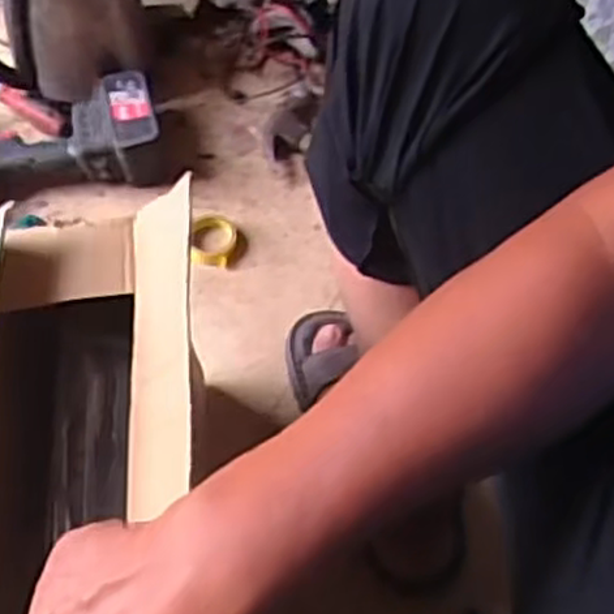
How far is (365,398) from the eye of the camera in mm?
396

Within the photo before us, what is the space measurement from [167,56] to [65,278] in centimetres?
55.0

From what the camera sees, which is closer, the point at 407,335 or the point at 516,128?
the point at 407,335

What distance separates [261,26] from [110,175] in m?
0.287

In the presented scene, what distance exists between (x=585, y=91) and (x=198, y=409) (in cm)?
52.2

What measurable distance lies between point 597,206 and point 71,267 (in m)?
0.397

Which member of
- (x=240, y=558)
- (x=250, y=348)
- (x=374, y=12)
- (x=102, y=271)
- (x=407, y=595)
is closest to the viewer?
(x=240, y=558)

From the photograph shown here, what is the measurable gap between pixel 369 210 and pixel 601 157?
14.5 centimetres

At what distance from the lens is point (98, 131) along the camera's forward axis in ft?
3.281

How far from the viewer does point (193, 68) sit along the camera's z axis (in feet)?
3.730

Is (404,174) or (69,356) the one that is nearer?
(404,174)

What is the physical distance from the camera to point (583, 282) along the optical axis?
377mm

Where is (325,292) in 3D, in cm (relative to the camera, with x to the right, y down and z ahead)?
(2.0, -1.6, 97.9)

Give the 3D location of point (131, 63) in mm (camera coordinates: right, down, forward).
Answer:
(-208, -289, 1079)

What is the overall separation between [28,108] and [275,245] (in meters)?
0.342

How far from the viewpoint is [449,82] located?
46.5 cm

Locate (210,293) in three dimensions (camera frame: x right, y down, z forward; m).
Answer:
(-0.102, -0.014, 0.969)

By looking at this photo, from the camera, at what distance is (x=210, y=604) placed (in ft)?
1.236

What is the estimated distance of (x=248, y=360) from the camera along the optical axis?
3.076ft

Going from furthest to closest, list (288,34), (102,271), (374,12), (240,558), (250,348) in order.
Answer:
(288,34) > (250,348) > (102,271) > (374,12) > (240,558)

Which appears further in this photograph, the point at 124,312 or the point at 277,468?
the point at 124,312

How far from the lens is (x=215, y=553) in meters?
0.380

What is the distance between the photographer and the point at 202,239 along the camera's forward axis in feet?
3.295
